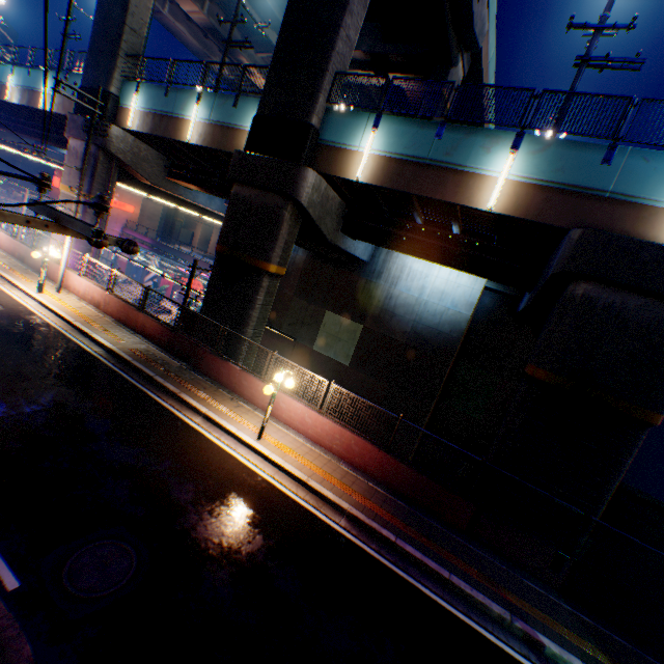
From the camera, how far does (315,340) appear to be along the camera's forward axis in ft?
78.8

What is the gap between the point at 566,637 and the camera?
23.9ft

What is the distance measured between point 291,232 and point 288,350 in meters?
12.0

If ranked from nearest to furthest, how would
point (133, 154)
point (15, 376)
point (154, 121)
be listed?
point (15, 376)
point (154, 121)
point (133, 154)

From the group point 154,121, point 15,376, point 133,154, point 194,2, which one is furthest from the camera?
point 194,2

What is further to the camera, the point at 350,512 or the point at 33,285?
the point at 33,285

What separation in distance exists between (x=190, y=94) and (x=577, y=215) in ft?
59.9

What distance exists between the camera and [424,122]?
39.3 feet

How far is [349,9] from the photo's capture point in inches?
498

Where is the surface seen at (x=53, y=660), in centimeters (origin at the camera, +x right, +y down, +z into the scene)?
(-365, 430, 435)

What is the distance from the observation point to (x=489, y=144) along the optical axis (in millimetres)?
11086

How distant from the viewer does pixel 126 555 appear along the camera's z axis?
5930 mm

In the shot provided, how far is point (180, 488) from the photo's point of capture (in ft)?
25.7

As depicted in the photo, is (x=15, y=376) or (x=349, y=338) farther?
(x=349, y=338)

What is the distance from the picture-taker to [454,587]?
768 centimetres

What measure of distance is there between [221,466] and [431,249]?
1233 centimetres

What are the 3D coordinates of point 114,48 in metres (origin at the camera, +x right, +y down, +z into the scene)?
(-12.07, -15.76, 18.44)

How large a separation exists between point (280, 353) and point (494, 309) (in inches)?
596

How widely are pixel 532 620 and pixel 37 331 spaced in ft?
58.6

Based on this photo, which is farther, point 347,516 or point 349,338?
point 349,338

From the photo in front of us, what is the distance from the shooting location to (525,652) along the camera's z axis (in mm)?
6820

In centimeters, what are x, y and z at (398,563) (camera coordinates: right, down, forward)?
(159, 552, 790)

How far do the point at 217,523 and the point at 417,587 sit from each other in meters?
4.69
